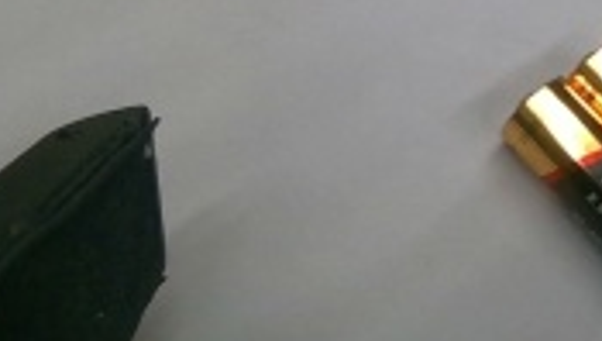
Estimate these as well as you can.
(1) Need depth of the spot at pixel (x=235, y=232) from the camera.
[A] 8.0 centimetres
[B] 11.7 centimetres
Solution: [B] 11.7 centimetres
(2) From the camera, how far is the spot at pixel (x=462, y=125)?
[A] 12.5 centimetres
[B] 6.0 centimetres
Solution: [A] 12.5 centimetres
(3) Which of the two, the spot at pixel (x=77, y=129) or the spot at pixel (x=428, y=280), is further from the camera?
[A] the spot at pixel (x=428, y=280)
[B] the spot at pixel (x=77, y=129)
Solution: [A] the spot at pixel (x=428, y=280)
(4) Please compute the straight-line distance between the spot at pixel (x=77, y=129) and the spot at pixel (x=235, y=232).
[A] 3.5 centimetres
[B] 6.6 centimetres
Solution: [A] 3.5 centimetres
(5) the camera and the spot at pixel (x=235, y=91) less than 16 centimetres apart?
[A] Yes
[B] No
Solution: [A] Yes
